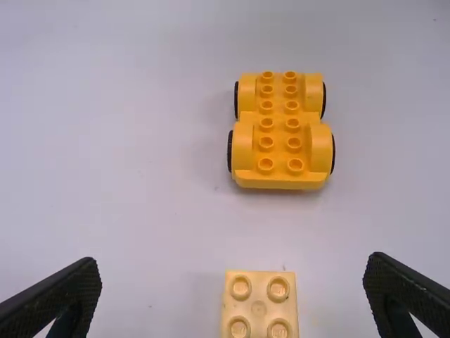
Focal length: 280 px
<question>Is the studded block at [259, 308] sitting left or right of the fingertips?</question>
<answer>right</answer>
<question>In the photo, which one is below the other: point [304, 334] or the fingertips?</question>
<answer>point [304, 334]</answer>
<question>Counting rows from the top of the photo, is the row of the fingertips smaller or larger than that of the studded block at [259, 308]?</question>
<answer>smaller</answer>
